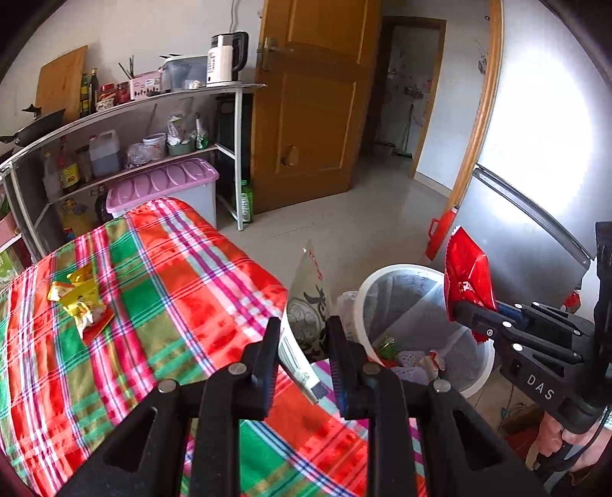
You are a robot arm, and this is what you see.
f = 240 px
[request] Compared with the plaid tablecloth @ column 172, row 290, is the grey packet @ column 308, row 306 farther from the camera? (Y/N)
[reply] N
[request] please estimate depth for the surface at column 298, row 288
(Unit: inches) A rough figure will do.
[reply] 4in
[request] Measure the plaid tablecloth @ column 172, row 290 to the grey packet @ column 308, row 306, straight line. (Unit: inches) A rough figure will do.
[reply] 8in
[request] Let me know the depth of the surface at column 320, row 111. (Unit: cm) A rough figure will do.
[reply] 111cm
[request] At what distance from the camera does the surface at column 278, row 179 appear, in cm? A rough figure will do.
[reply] 124cm
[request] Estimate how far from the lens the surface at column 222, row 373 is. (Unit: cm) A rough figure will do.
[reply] 7cm
